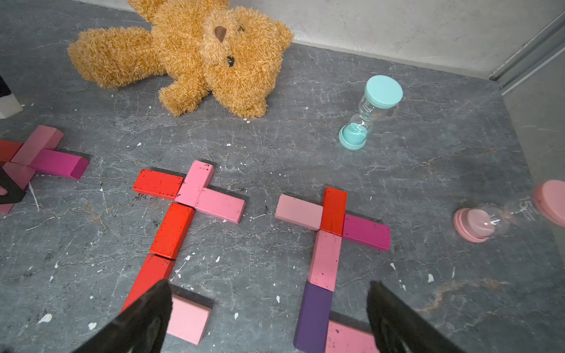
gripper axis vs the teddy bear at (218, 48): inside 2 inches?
nope
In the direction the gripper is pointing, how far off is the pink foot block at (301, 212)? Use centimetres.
roughly 15.1 centimetres
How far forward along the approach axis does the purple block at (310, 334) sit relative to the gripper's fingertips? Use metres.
roughly 0.056 metres
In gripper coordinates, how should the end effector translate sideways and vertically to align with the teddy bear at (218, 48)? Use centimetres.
left: 7.3 centimetres and up: 11.3 centimetres
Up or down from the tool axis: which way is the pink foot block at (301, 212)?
down
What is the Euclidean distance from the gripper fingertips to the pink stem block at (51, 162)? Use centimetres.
roughly 36.0 centimetres
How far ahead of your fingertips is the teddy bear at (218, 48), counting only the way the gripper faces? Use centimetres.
roughly 24.0 centimetres
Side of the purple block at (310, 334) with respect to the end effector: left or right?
right
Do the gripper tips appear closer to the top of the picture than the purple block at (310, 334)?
yep
